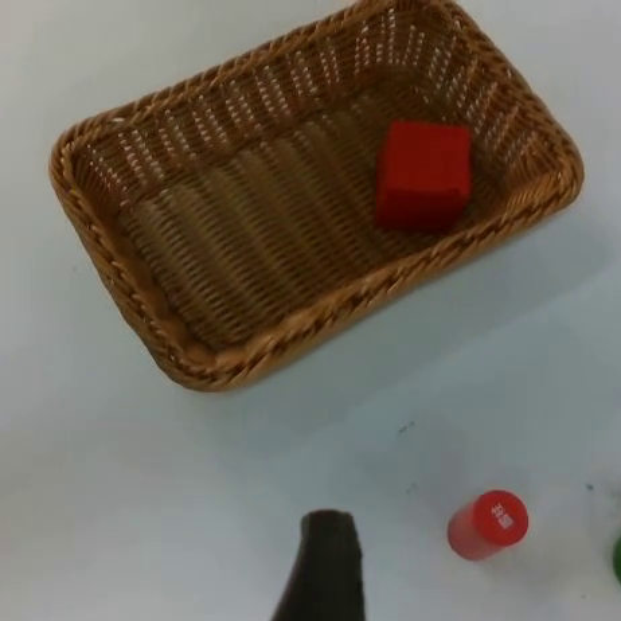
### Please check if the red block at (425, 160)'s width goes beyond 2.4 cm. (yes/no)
Yes

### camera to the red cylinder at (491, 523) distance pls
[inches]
17 in

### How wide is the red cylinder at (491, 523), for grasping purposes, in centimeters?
3 cm

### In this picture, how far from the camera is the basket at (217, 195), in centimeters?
55 cm

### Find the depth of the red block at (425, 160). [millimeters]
496 mm

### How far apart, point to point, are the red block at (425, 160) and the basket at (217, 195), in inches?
5 in

